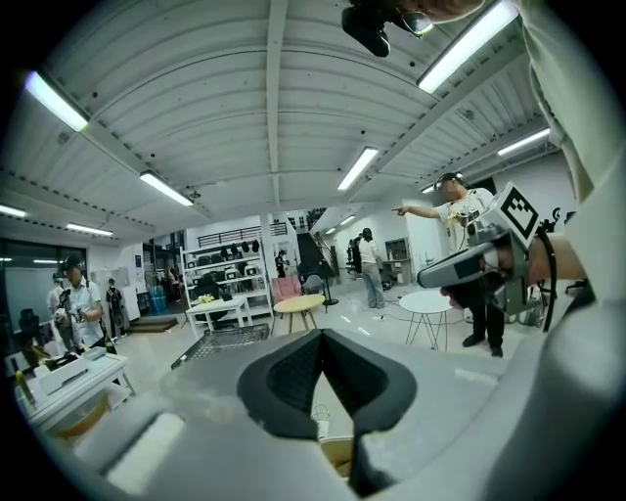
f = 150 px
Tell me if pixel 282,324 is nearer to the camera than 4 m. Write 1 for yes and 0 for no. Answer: 1
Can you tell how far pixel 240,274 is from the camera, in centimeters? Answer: about 322.6 cm
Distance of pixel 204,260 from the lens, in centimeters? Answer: about 295.4 cm
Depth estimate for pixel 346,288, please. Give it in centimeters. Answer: about 420.1 cm
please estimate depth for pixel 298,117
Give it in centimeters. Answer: about 139.6 cm
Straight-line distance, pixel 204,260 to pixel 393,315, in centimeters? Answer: about 401.7 cm
